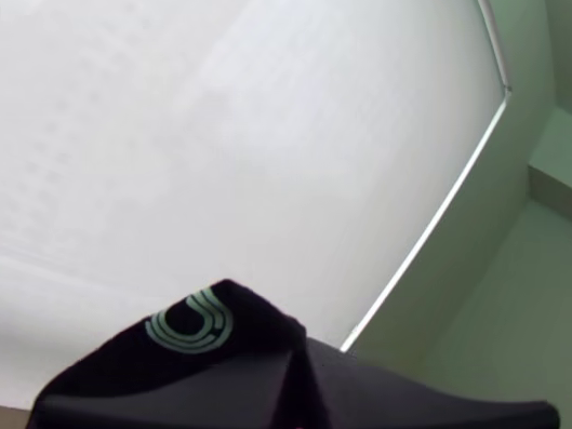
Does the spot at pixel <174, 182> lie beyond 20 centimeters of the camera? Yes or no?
yes
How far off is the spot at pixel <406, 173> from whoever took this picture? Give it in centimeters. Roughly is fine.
88 centimeters
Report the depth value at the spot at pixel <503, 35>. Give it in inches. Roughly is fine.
34 inches
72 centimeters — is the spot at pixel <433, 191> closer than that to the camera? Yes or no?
no
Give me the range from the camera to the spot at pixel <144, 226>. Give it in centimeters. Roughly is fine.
54 centimeters
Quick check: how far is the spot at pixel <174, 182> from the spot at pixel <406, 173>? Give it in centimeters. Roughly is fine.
57 centimeters
